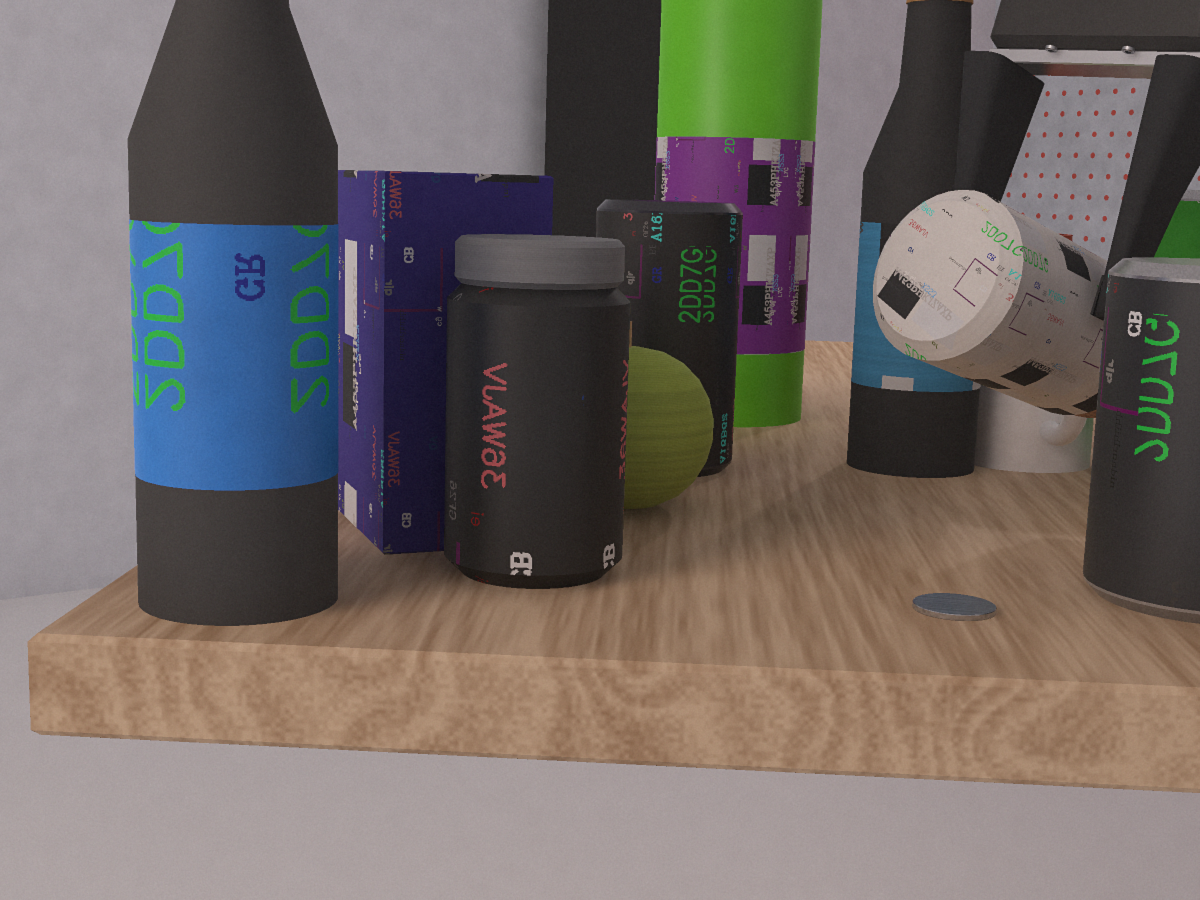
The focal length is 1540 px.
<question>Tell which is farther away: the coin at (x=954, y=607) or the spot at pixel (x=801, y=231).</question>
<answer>The spot at pixel (x=801, y=231)</answer>
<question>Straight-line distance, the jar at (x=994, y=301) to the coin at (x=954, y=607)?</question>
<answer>Roughly 12.3 cm</answer>
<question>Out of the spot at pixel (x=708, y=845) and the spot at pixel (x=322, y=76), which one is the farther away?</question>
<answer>The spot at pixel (x=322, y=76)</answer>
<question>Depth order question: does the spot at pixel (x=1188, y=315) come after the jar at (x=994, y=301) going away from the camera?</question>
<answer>No</answer>
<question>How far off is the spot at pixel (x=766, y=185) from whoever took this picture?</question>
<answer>Roughly 82.2 cm</answer>
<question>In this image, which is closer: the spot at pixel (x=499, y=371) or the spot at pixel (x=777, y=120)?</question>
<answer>The spot at pixel (x=499, y=371)</answer>
